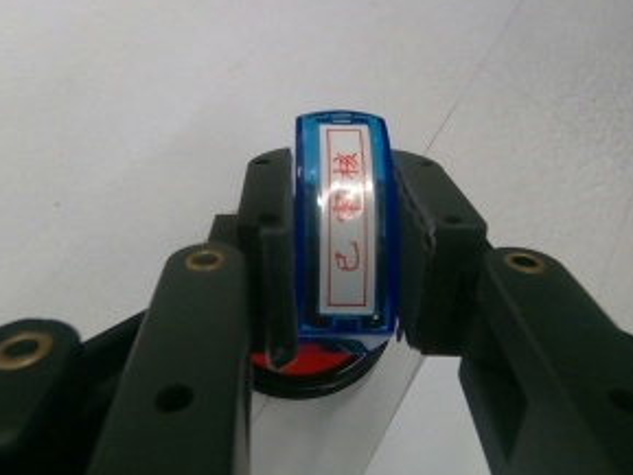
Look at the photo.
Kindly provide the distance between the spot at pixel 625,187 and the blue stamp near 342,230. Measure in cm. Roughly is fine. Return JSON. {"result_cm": 20}
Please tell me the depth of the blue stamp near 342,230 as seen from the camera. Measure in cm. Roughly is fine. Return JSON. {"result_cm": 8}
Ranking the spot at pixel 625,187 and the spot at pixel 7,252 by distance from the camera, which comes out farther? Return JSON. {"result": "spot at pixel 625,187"}
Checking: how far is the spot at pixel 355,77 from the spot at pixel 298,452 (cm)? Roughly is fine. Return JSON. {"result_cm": 15}
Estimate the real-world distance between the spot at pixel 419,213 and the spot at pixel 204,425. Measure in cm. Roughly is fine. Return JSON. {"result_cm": 5}
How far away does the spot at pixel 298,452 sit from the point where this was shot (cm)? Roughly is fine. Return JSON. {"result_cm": 15}
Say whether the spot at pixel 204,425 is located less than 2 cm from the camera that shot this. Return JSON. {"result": false}
